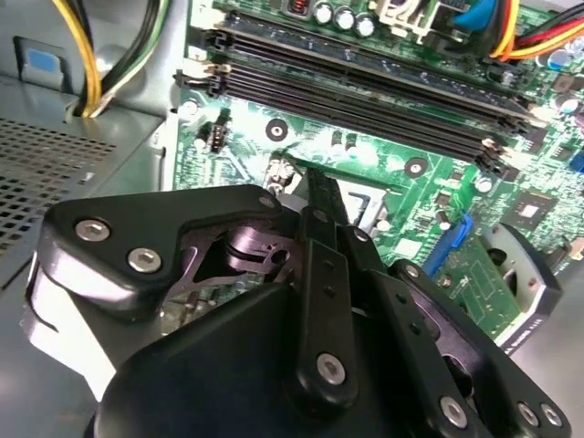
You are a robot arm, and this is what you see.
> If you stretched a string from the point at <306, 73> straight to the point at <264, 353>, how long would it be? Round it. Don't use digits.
Five inches
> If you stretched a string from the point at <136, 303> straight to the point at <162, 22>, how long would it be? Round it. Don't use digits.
Five inches
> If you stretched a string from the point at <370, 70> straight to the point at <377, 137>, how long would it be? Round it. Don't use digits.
Two inches
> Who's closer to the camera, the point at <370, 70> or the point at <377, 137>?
The point at <370, 70>
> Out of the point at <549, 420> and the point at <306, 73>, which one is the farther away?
The point at <306, 73>
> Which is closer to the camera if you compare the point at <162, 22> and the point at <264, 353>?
The point at <264, 353>
